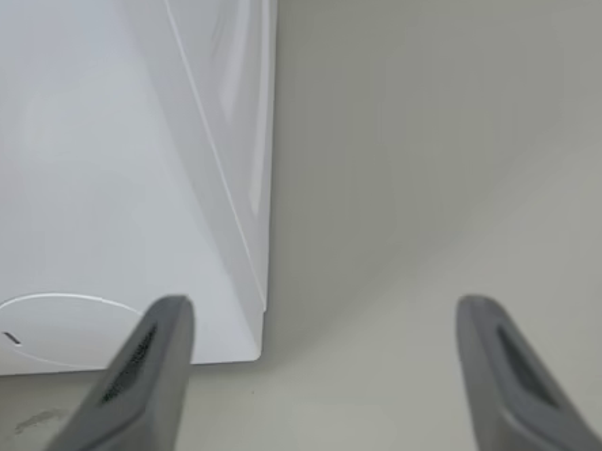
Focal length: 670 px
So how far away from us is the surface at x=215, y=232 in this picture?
~38.1 centimetres
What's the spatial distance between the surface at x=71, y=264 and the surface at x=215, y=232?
~8.4 centimetres
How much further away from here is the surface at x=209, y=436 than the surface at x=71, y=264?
~10.7 centimetres
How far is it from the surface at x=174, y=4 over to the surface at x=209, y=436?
~30.8 centimetres
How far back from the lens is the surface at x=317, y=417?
~48.8 centimetres
